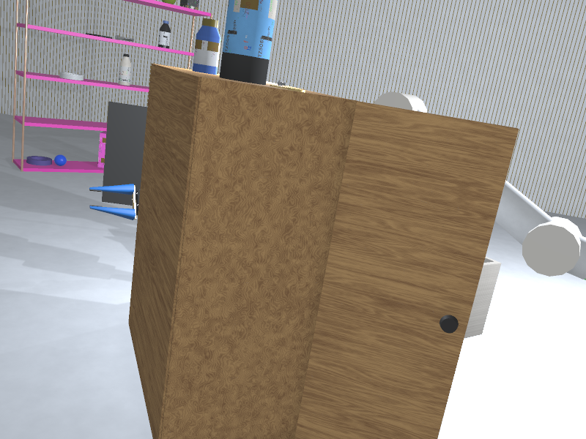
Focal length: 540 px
### What is the depth value of the spot at (x=349, y=336), in centimeters? Use a full sentence.
From the lens, the spot at (x=349, y=336) is about 89 centimetres away.

### Tell me how far into the scene the bottle at pixel (x=207, y=47) sits, measured from the camera. Give it in centimeters. Use a full sentence.
The bottle at pixel (x=207, y=47) lies at roughly 102 centimetres from the camera.

### Looking at this photo, what's the depth of the spot at (x=283, y=389), in centimeters? Use a full sentence.
From where the picture was taken, the spot at (x=283, y=389) is about 93 centimetres away.

### How far away from the viewer does the spot at (x=266, y=377) sit, in centimeters? Use a full sentence.
The photo places the spot at (x=266, y=377) at a depth of 91 centimetres.

